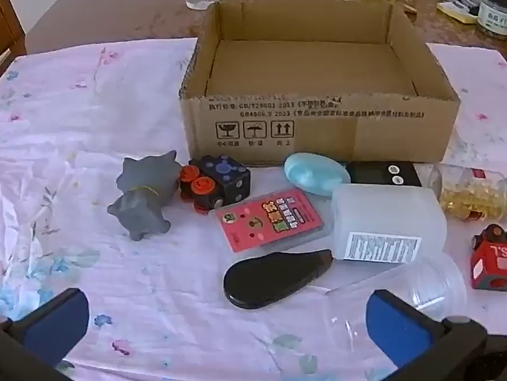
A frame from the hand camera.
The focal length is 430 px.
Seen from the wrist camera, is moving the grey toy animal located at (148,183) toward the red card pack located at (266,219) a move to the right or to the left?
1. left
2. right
2.
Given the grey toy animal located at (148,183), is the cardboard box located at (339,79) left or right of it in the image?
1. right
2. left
1.
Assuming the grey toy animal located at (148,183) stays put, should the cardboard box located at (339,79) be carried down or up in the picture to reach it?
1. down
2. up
1.
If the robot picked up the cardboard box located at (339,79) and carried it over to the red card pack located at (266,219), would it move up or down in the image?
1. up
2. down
2.
